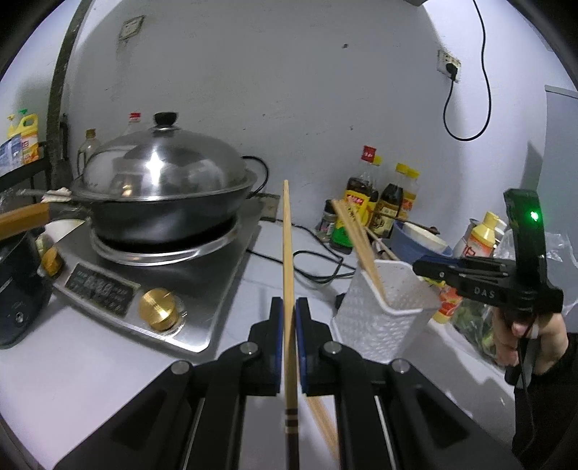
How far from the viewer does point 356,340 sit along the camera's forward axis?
255 millimetres

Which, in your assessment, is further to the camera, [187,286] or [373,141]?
[373,141]

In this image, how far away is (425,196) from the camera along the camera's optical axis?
58.2cm

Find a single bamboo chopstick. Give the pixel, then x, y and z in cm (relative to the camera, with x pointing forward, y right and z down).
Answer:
[288,260], at (15.2, 0.1, 1.0)

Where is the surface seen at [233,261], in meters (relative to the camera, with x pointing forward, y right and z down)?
(0.294, -0.070, 0.020)

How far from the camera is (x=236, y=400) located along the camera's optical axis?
54mm

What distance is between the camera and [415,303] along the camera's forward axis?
0.27 meters

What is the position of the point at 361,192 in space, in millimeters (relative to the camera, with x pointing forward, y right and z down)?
(464, 169, -120)

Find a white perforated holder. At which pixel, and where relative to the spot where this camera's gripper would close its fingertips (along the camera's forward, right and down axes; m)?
(382, 307), offset (0.078, 0.101, 0.029)

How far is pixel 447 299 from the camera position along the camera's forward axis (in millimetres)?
333

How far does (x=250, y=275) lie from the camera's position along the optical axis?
1.328 ft

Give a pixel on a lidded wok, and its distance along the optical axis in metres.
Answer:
[162, 188], 0.225 metres

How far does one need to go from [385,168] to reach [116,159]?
24.09 inches

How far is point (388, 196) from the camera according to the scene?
20.58 inches

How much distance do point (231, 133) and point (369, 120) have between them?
369 mm

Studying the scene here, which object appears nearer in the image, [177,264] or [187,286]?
[187,286]

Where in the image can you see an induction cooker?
(144, 289)

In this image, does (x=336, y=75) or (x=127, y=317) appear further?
(x=336, y=75)

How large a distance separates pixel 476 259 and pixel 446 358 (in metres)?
0.20

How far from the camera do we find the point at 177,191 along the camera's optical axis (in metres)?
0.23

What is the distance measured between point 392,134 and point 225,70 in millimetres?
482
